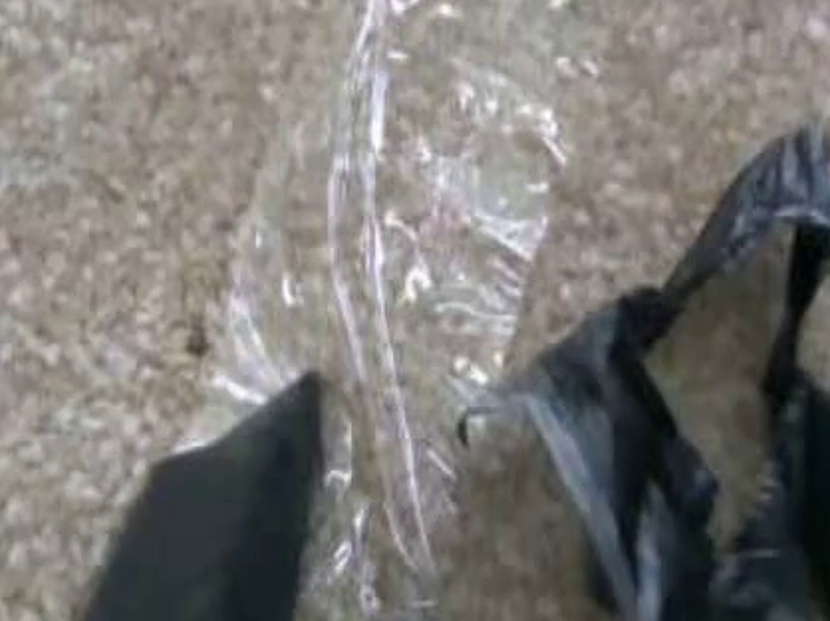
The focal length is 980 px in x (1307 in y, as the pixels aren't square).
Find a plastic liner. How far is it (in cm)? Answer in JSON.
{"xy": [402, 199], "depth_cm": 13.9}
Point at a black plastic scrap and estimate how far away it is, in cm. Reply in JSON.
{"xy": [719, 620], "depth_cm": 11.7}
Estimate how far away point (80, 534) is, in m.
0.125
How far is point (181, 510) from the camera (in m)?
0.093
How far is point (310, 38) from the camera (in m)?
0.144
